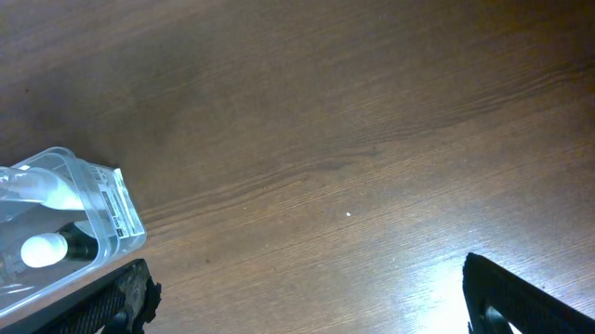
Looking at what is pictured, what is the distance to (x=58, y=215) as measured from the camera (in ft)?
1.320

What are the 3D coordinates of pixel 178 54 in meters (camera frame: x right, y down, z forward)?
(-0.162, -0.156, 0.420)

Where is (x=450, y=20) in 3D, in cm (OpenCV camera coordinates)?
(21.2, -19.8, 40.7)

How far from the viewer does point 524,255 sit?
0.369 m

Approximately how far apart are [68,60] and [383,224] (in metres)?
0.494

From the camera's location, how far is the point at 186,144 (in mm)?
405

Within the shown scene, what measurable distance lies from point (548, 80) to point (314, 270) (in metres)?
0.392

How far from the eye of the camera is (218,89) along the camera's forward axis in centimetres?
41.1

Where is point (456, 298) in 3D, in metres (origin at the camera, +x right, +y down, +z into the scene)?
(0.198, 0.163, 0.367)

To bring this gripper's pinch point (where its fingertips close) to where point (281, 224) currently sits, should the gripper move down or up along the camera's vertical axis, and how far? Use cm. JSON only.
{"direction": "down", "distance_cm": 4.0}

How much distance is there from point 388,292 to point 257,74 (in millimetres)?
329

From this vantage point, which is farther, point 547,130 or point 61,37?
point 61,37

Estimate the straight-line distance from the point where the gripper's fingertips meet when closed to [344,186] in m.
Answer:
0.301

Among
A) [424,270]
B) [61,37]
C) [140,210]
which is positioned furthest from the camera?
[61,37]

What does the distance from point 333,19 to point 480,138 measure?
0.826ft

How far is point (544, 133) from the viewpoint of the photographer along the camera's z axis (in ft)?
1.258

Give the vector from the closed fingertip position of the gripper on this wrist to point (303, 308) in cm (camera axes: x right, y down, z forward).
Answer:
(1.1, 14.3, 28.0)

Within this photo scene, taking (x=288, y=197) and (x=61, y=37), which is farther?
(x=61, y=37)

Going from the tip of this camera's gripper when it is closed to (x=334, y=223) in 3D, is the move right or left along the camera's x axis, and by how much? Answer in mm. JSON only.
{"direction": "right", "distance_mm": 50}

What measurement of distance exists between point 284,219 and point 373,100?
0.638 ft

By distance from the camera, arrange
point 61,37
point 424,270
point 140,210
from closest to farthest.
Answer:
point 424,270, point 140,210, point 61,37

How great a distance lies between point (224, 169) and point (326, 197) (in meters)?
0.139

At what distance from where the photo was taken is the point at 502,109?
390mm

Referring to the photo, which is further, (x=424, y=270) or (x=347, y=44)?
(x=347, y=44)

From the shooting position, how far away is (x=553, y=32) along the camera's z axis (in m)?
0.398

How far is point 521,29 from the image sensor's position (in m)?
0.401

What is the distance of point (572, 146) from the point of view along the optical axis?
0.380m
